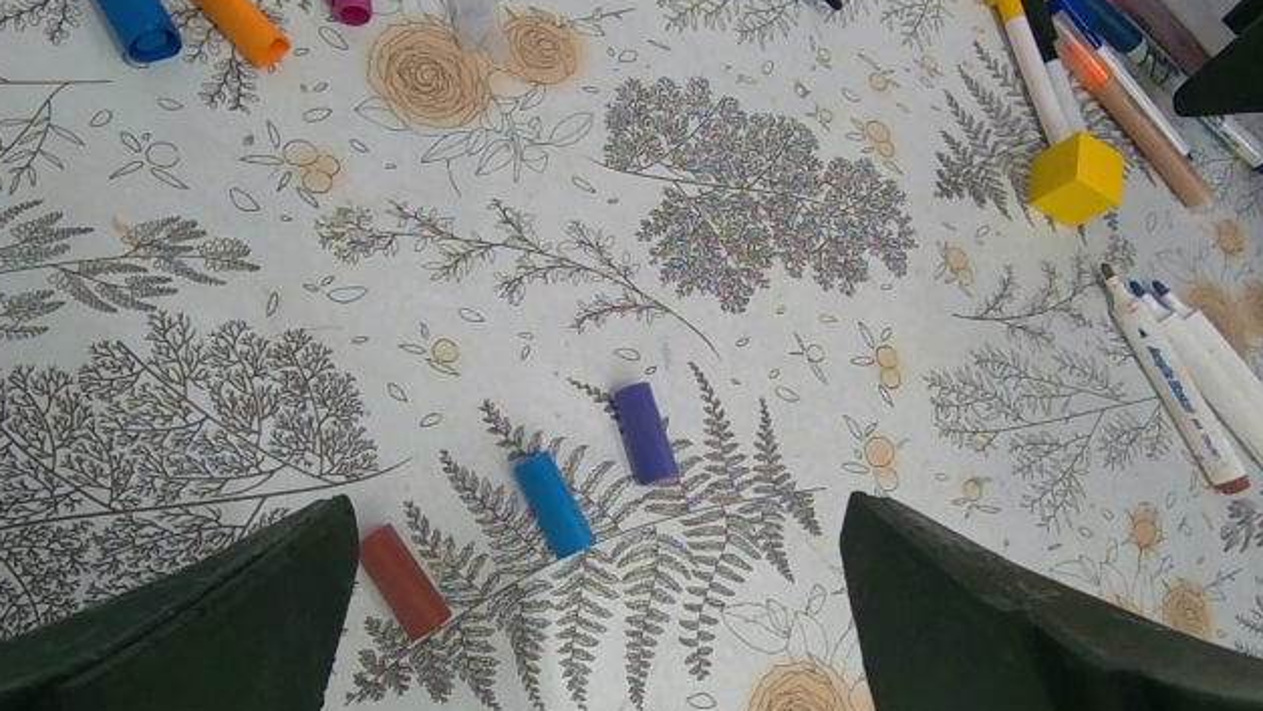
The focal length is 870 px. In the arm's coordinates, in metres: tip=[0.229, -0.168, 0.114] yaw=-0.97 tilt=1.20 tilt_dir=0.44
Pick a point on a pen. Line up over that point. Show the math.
Pen: at (1088, 71)
Going straight down, the gripper lands at: (459, 576)
Error right in the image: about 0.279 m
Error up in the image: about 0.242 m
Image right, in the arm's axes = (cos(yaw), sin(yaw)) = (cos(-0.97), sin(-0.97)) = (0.565, -0.825)
Image up, in the arm's axes = (-sin(yaw), cos(yaw)) = (0.825, 0.565)
Move = error right * image right + error up * image up = 0.279 * (0.565, -0.825) + 0.242 * (0.825, 0.565) = (0.357, -0.093) m
New position = tip + move = (0.229, -0.168) + (0.357, -0.093) = (0.586, -0.261) m
Distance to move = sqrt(0.357^2 + (-0.093)^2) = 0.369 m
Lined up to begin with (within 0.02 m)? 0.369 >= 0.02, so no
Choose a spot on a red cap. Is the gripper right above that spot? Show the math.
Red cap: at (395, 571)
Going straight down, the gripper lands at: (459, 576)
Error right in the image: about -0.018 m
Error up in the image: about 0.000 m
Image right, in the arm's axes = (cos(yaw), sin(yaw)) = (cos(-0.97), sin(-0.97)) = (0.565, -0.825)
Image up, in the arm's axes = (-sin(yaw), cos(yaw)) = (0.825, 0.565)
Move = error right * image right + error up * image up = -0.018 * (0.565, -0.825) + 0.000 * (0.825, 0.565) = (-0.010, 0.015) m
New position = tip + move = (0.229, -0.168) + (-0.010, 0.015) = (0.219, -0.153) m
Distance to move = sqrt((-0.010)^2 + 0.015^2) = 0.018 m
Lined up (within 0.02 m)? 0.018 < 0.02, so yes
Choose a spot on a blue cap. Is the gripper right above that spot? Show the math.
Blue cap: at (550, 498)
Going straight down, the gripper lands at: (459, 576)
Error right in the image: about 0.024 m
Error up in the image: about 0.022 m
Image right, in the arm's axes = (cos(yaw), sin(yaw)) = (cos(-0.97), sin(-0.97)) = (0.565, -0.825)
Image up, in the arm's axes = (-sin(yaw), cos(yaw)) = (0.825, 0.565)
Move = error right * image right + error up * image up = 0.024 * (0.565, -0.825) + 0.022 * (0.825, 0.565) = (0.032, -0.007) m
New position = tip + move = (0.229, -0.168) + (0.032, -0.007) = (0.261, -0.175) m
Distance to move = sqrt(0.032^2 + (-0.007)^2) = 0.033 m
Lined up (within 0.02 m)? 0.033 >= 0.02, so no
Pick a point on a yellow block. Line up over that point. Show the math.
Yellow block: at (1078, 178)
Going straight down, the gripper lands at: (459, 576)
Error right in the image: about 0.238 m
Error up in the image: about 0.167 m
Image right, in the arm's axes = (cos(yaw), sin(yaw)) = (cos(-0.97), sin(-0.97)) = (0.565, -0.825)
Image up, in the arm's axes = (-sin(yaw), cos(yaw)) = (0.825, 0.565)
Move = error right * image right + error up * image up = 0.238 * (0.565, -0.825) + 0.167 * (0.825, 0.565) = (0.272, -0.102) m
New position = tip + move = (0.229, -0.168) + (0.272, -0.102) = (0.501, -0.270) m
Distance to move = sqrt(0.272^2 + (-0.102)^2) = 0.290 m
Lined up to begin with (within 0.02 m)? 0.290 >= 0.02, so no
